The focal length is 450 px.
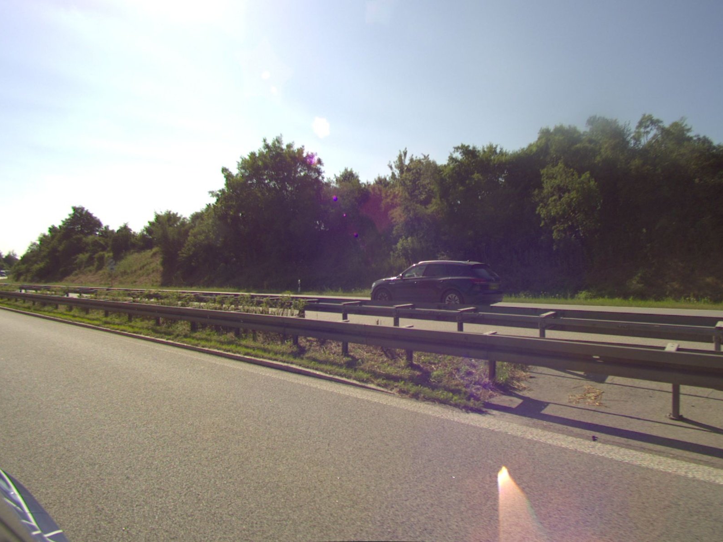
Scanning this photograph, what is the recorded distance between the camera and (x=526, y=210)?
88.5ft

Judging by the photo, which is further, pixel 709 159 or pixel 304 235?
pixel 304 235

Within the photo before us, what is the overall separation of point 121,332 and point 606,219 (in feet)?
82.0

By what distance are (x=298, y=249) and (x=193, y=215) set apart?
2467cm

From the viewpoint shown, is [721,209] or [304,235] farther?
[304,235]

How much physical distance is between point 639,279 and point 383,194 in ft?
73.4

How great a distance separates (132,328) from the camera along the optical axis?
40.0 feet

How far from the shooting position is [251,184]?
43.2 m

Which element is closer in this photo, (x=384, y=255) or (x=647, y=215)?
(x=647, y=215)

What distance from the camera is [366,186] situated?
4275cm

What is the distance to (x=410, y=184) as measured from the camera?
111ft

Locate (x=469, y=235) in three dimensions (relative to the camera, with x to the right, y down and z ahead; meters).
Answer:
(6.57, -2.14, 27.32)

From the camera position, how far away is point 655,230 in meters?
22.2

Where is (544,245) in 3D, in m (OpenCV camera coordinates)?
(10.36, -1.40, 25.20)

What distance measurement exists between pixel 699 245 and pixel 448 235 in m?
14.5

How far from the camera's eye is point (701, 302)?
1712 centimetres

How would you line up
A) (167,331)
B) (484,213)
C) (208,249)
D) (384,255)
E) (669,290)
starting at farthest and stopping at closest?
1. (208,249)
2. (384,255)
3. (484,213)
4. (669,290)
5. (167,331)

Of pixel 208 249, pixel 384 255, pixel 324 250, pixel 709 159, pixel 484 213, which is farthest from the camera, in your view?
pixel 208 249

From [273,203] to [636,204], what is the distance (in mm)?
29163

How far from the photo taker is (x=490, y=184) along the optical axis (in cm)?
2892

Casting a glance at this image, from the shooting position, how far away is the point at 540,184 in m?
28.8

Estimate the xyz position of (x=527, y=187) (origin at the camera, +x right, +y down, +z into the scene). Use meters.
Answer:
(10.85, -5.31, 29.12)

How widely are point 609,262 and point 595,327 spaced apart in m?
19.5
